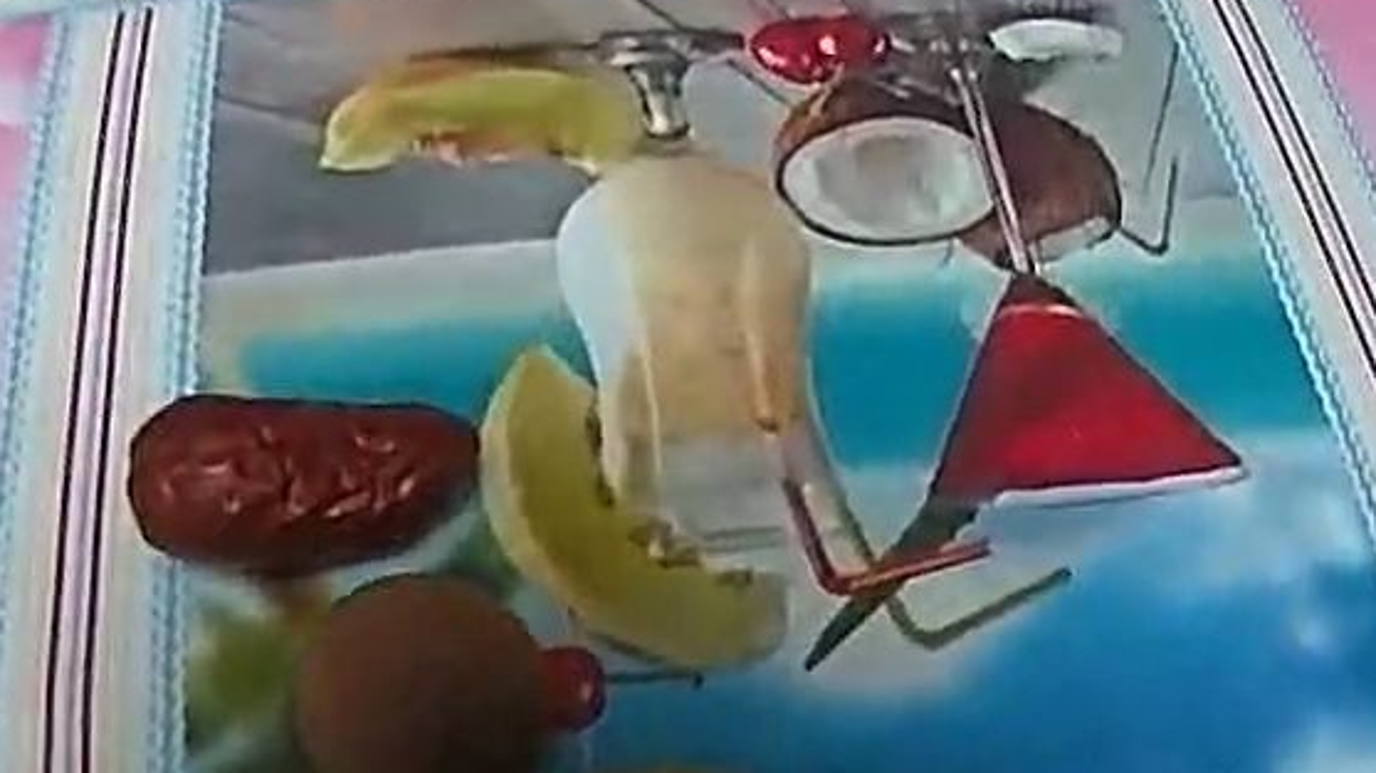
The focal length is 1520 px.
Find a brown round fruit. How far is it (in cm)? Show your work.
Location: (418, 702)
Endpoints: (295, 706), (549, 706)
Size in pixels = 549 - 295 = 254 px
Real size ≈ 2.1 cm
Distance = focal length × real size / size in pixels = 1520 × 2.1 / 254 = 12.6 cm
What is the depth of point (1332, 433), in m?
0.161
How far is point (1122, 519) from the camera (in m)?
0.153
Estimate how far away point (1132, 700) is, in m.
0.143
